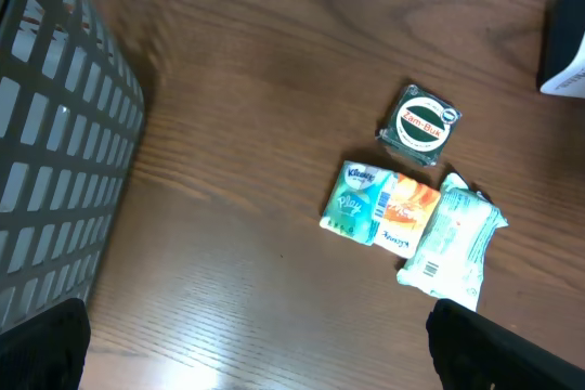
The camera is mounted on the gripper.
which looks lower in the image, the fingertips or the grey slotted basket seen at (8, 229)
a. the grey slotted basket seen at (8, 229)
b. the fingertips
b
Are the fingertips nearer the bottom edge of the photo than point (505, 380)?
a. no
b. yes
a
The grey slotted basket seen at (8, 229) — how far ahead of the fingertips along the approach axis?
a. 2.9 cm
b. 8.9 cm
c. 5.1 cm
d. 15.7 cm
b
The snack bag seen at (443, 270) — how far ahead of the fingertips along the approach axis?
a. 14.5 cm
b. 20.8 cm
b
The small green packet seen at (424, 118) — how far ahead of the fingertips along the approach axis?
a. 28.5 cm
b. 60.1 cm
a
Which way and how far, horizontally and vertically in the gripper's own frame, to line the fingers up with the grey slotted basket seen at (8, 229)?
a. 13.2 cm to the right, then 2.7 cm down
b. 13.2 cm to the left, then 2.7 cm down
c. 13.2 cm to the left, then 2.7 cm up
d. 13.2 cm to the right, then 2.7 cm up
b
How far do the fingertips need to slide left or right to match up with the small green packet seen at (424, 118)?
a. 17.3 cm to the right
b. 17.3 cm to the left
a
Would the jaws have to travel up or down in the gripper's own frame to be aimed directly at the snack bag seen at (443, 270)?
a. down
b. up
a
